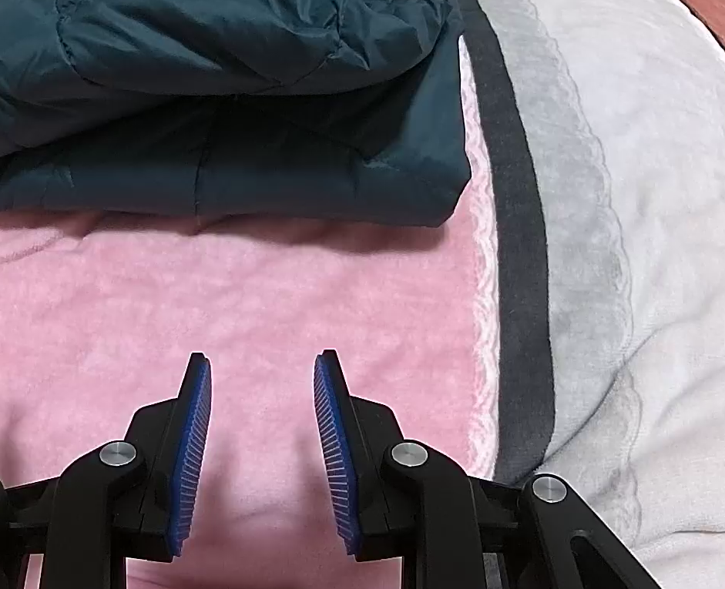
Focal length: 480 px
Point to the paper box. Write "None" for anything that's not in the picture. None
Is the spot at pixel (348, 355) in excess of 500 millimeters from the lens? no
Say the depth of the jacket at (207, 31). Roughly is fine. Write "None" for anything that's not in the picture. 130 millimeters or so.
